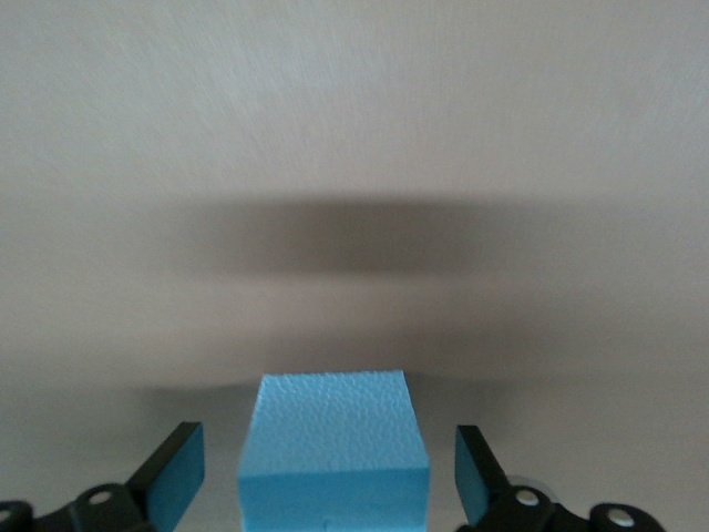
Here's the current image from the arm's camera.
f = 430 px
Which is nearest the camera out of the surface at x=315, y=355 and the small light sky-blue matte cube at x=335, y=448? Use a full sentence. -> Looking at the surface at x=315, y=355 and the small light sky-blue matte cube at x=335, y=448, what sits nearer the lens is the small light sky-blue matte cube at x=335, y=448.
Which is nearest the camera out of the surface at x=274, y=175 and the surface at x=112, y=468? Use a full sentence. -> Looking at the surface at x=274, y=175 and the surface at x=112, y=468, what sits nearer the lens is the surface at x=274, y=175.
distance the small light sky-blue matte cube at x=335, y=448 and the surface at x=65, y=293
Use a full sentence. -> From the small light sky-blue matte cube at x=335, y=448 to the surface at x=65, y=293 it is 0.117 metres.
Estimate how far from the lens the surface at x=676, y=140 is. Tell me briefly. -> The surface at x=676, y=140 is at a depth of 0.160 metres.
